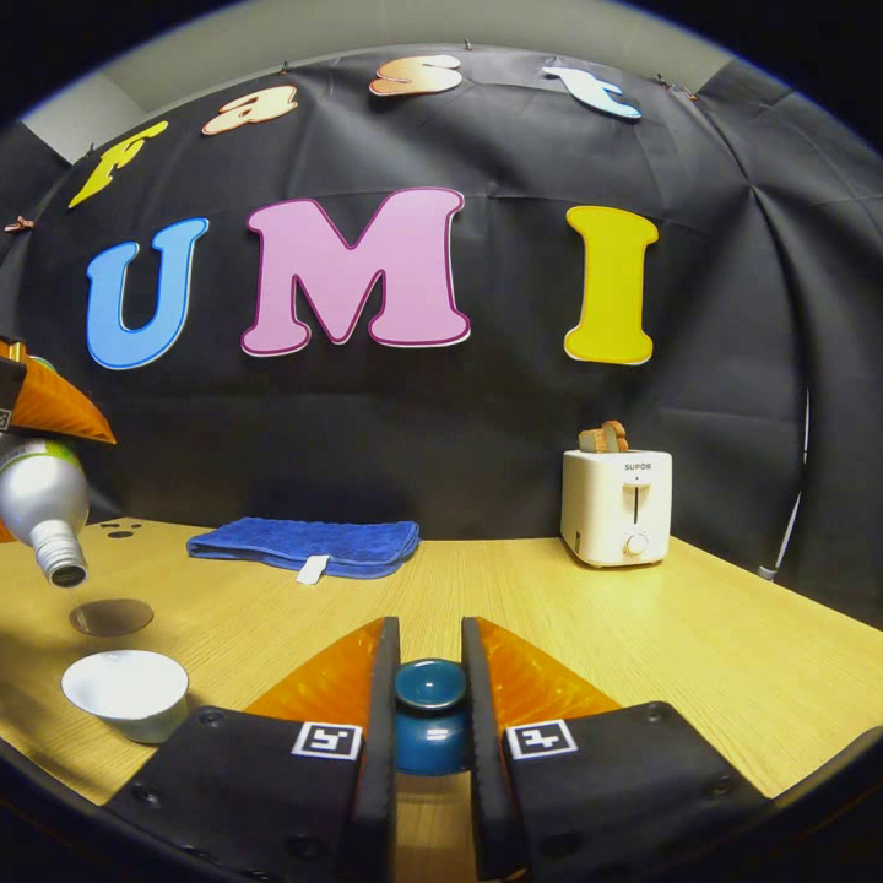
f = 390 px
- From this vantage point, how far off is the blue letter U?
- 0.581 m
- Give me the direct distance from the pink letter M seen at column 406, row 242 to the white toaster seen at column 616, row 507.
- 0.553 m
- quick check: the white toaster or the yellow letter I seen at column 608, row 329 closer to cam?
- the white toaster
